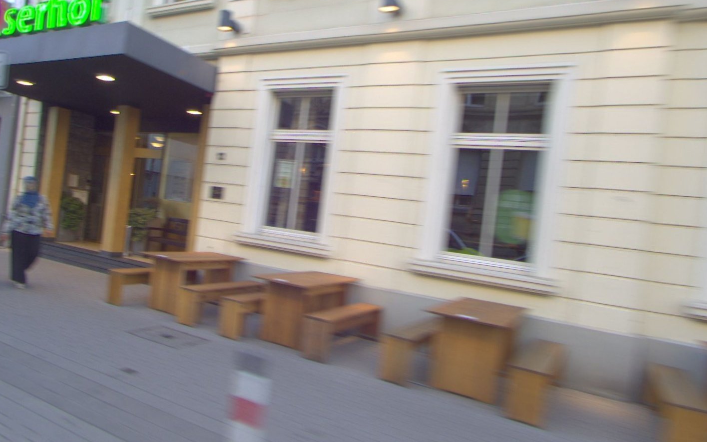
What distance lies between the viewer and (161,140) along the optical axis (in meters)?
11.7

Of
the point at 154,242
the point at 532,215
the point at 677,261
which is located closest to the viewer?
the point at 677,261

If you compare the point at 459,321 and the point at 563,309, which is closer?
the point at 459,321

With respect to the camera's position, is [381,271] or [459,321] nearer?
[459,321]

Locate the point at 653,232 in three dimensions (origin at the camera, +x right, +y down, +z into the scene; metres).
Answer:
(3.19, 0.13, 5.62)

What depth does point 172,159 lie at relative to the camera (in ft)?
35.8

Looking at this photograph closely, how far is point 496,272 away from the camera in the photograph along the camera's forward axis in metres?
6.17

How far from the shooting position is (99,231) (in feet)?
37.9

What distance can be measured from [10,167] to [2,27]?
1007cm

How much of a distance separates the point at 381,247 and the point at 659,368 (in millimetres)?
3278

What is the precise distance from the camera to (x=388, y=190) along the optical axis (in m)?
6.75

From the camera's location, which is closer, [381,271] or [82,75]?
[381,271]

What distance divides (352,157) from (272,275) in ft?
6.80

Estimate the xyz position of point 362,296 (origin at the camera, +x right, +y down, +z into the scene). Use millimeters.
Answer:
(112, 997, 6764)

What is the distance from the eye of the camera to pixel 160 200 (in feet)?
34.2

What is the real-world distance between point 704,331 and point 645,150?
1.88m

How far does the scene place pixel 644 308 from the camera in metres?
5.60

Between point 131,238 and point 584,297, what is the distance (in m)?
8.37

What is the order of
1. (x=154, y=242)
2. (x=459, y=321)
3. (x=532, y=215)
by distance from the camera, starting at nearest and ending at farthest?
(x=459, y=321) → (x=532, y=215) → (x=154, y=242)

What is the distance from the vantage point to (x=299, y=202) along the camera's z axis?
7874mm

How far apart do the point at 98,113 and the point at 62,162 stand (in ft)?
4.50

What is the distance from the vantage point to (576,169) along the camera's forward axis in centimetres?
585

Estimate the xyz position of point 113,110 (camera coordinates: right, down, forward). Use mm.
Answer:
(-5390, -2380, 10585)
